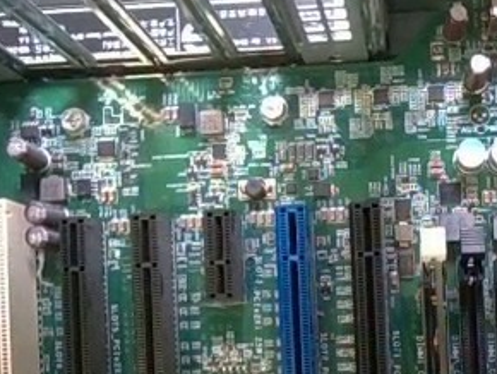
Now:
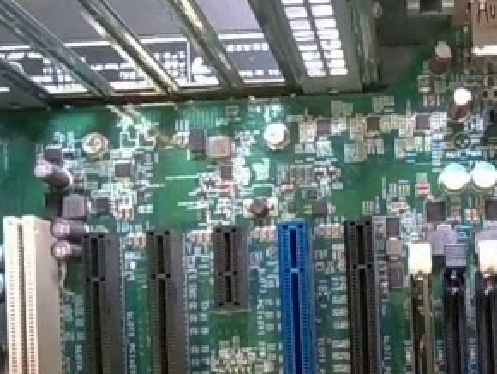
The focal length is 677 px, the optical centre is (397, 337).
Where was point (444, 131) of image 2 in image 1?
[460, 103]
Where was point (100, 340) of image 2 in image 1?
[80, 335]
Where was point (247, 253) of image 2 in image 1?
[242, 239]
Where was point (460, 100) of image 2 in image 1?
[477, 67]
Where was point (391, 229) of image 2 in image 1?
[401, 212]
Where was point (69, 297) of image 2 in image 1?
[47, 289]
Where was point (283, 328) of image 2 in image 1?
[282, 322]
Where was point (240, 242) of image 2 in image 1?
[234, 228]
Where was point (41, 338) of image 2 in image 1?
[16, 334]
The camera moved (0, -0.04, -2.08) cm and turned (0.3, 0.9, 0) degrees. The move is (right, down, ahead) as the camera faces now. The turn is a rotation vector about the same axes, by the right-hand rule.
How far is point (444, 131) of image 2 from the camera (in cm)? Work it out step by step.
In image 1: (460, 103)
Lens distortion: small
Corrected for the turn = (460, 103) rotated by (-0.3, -0.9, 0) degrees = (449, 107)
Shift in y = 107 - 131 = -24 px
Pixels from centre = 107 - 337 = -230 px
Depth = (focal length * move down - pixels from centre * move ahead) / shift = (677 * (-0.04) - (-230) * (-2.08)) / (-24) = (-27.08 - 478.4) / (-24) = -505.48 / (-24) = 21.1 cm
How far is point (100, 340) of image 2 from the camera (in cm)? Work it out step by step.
In image 1: (80, 335)
Lens distortion: small
Corrected for the turn = (80, 335) rotated by (-0.3, -0.9, 0) degrees = (67, 339)
Shift in x = 67 - 100 = -33 px
Pixels from centre = 67 - 397 = -330 px
Depth = (focal length * move right - pixels from centre * move ahead) / shift = (677 * 0 - (-330) * (-2.08)) / (-33) = (0 - 686.4) / (-33) = -686.4 / (-33) = 20.8 cm
